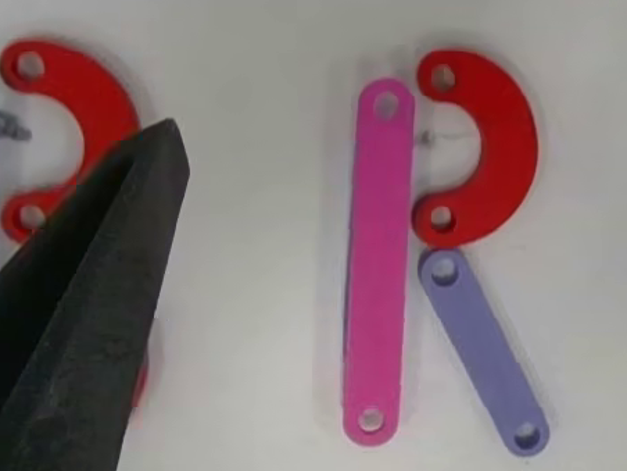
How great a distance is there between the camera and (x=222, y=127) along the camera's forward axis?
1.051ft

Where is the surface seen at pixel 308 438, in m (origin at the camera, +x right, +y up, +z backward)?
(0.000, -0.074, -0.339)

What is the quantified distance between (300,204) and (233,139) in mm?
33

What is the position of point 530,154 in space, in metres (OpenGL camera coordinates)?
(0.079, 0.029, -0.318)

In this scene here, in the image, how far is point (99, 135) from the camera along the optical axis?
0.313 meters

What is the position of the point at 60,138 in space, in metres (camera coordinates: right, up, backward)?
(-0.083, 0.033, -0.320)

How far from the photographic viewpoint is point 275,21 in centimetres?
31.5

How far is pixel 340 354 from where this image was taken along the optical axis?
334 millimetres

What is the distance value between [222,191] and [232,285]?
0.034 meters

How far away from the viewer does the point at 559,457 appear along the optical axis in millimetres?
342

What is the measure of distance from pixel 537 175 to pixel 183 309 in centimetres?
13.6

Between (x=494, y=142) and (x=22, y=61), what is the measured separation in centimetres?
16.2

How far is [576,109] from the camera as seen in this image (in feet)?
1.052

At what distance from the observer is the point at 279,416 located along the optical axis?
1.107 feet

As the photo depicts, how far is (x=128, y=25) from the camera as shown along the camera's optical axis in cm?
31.5

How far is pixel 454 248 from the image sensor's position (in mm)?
325

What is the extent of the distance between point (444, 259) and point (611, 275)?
66 millimetres

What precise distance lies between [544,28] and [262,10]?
0.101 metres
